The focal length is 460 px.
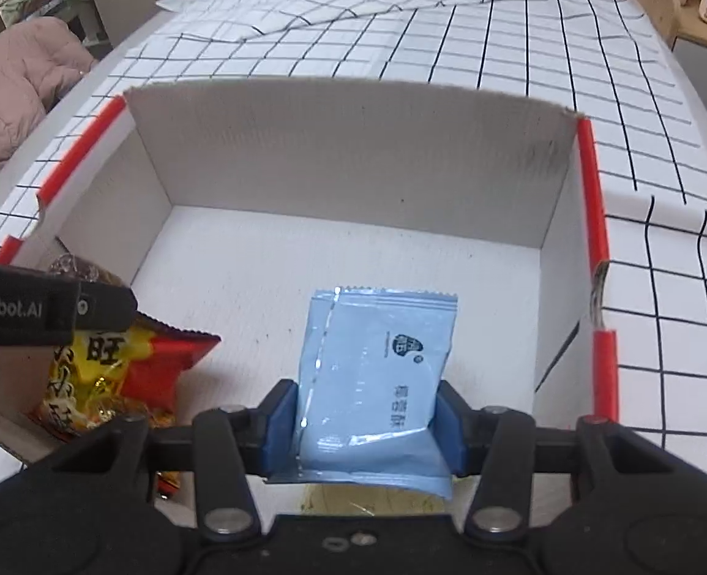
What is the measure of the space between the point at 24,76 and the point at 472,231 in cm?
102.4

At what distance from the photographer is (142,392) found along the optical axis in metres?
0.20

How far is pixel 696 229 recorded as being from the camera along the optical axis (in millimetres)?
262

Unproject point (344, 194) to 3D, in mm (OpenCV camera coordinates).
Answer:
(-6, -58, 283)

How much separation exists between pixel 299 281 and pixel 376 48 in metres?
0.31

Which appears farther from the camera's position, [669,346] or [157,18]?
[157,18]

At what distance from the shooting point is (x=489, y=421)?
0.10m

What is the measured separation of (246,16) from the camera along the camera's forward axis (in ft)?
1.66

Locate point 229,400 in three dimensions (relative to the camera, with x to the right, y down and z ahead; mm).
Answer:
(-69, 63, 243)

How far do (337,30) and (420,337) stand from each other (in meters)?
0.46

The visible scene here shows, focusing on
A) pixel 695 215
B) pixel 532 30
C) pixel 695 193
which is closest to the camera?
pixel 695 215

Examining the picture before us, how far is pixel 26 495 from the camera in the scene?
53 millimetres

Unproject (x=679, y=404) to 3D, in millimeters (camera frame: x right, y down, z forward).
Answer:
(190, 69, 210)

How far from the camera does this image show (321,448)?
0.416ft

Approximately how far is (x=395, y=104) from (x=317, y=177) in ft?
0.25

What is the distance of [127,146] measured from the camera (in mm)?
262

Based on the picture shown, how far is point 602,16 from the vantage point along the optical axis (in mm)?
448

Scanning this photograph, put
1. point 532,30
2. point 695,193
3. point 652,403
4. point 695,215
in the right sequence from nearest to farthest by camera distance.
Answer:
point 652,403 → point 695,215 → point 695,193 → point 532,30

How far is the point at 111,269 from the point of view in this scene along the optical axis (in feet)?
0.89

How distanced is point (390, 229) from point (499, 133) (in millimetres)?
103

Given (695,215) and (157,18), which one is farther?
(157,18)

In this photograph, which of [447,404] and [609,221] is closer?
[447,404]

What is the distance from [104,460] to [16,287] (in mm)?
63
